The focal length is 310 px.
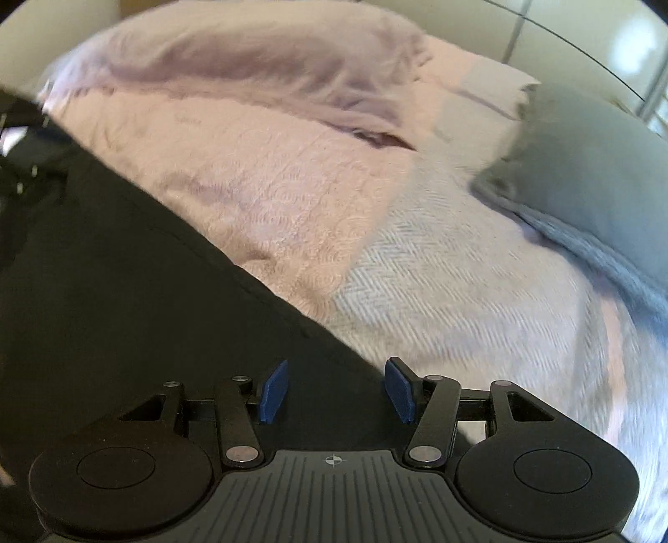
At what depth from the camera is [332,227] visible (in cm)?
19.0

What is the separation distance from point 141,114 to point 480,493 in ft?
1.24

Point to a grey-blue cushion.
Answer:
(585,176)

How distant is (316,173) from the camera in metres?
0.21

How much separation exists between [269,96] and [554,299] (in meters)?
0.30

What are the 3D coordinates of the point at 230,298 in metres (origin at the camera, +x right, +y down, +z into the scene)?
(-0.057, 0.006, 0.159)

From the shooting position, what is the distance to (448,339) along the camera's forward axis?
15.8 centimetres

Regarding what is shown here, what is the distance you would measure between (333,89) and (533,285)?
26.0 cm

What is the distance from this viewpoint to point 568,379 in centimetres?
14.5

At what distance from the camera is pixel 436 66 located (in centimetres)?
37.2

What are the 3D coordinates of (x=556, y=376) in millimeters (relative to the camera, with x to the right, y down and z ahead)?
(133, 53, 146)

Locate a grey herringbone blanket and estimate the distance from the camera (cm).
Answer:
(459, 284), 17.5 cm

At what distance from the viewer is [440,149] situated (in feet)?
0.78

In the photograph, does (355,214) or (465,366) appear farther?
(355,214)

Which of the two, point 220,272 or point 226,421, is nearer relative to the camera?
point 226,421

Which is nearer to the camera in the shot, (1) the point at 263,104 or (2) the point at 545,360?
(2) the point at 545,360

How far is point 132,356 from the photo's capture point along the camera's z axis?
138 millimetres

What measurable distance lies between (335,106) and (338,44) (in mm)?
104

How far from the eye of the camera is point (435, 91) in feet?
1.01
